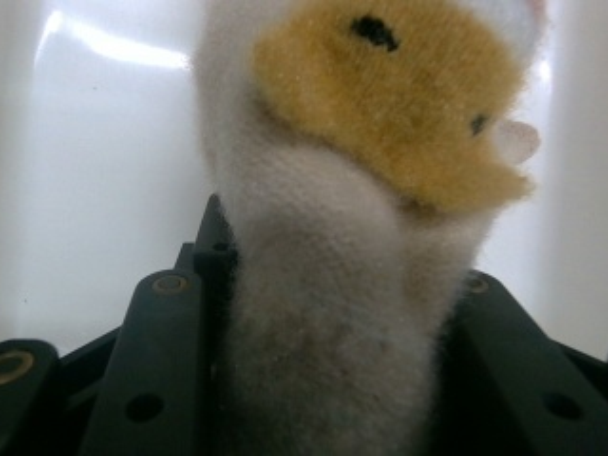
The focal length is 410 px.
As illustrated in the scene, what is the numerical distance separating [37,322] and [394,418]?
0.368ft

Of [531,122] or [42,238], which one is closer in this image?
[42,238]

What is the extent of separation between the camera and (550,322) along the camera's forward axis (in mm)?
165

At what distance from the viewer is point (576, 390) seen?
0.186 ft

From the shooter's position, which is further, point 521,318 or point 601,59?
point 601,59

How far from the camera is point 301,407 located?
0.06 meters

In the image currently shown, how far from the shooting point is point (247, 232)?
0.07 meters

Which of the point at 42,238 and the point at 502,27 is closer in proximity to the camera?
the point at 502,27

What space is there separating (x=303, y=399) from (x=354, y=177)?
35 millimetres

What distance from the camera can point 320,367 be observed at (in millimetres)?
62

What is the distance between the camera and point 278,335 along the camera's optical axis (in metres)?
0.06

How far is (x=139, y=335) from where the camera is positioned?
63 millimetres

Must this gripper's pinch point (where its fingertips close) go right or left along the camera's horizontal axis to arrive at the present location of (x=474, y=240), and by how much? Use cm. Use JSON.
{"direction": "right", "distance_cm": 3.2}

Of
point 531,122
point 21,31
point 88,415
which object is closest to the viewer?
point 88,415

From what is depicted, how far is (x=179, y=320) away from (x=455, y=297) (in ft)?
0.15

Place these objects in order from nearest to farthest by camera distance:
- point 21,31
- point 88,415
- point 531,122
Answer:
point 88,415
point 21,31
point 531,122

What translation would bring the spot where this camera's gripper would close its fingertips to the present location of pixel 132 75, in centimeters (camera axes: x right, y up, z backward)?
(-4.9, 4.4, -1.8)

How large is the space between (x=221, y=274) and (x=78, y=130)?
76 mm

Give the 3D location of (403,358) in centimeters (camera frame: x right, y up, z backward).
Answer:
(1.5, -2.0, -6.4)

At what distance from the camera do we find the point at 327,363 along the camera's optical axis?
62 millimetres

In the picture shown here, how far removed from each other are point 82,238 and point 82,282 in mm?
14

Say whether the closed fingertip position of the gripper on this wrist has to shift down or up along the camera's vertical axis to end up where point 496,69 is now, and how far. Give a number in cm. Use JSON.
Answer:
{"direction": "up", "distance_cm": 1.9}

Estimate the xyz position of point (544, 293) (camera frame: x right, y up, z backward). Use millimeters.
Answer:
(91, -25, -164)

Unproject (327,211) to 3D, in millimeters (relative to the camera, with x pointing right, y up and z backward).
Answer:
(3, 2, -62)

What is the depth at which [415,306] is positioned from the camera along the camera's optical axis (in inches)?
2.61

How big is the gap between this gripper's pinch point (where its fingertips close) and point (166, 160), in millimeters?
48
